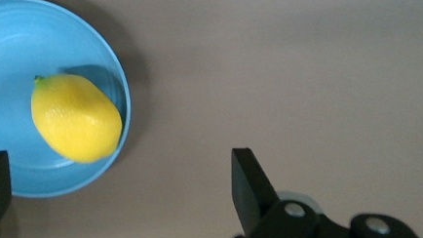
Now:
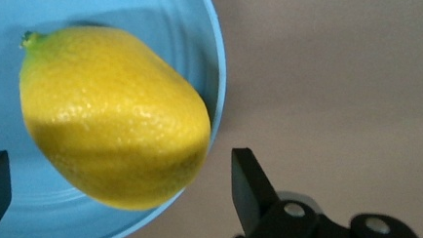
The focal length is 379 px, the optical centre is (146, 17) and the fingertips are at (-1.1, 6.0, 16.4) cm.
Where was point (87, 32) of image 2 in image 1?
[61, 77]
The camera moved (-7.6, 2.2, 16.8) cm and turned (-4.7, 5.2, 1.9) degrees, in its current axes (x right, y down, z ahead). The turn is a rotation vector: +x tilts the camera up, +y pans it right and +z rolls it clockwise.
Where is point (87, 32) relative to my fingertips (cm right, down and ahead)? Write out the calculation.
In image 1: (61, 77)
Lens distortion: small
Corrected for the turn = (61, 77) rotated by (4.7, -5.2, -1.9) degrees = (27, 50)
Shift in x = 27 - 87 = -60 px
Pixels from centre = 27 - 146 = -119 px
Depth = (focal length * move right - pixels from centre * move ahead) / shift = (379 * (-7.6) - (-119) * 16.8) / (-60) = (-2880.4 - (-1999.2)) / (-60) = -881.2 / (-60) = 14.7 cm
Right of the camera = (x - centre x) * depth / focal length = (87 - 146) * 14.7 / 379 = -2.3 cm
Down from the camera = (y - centre y) * depth / focal length = (32 - 17) * 14.7 / 379 = 0.6 cm
Offset = (right, down, depth) - fingertips = (-2.3, 0.6, 14.7) - (-1.1, 6.0, 16.4) = (-1.2, -5.4, -1.7) cm
If I closed now, would that point be between the fingertips? no
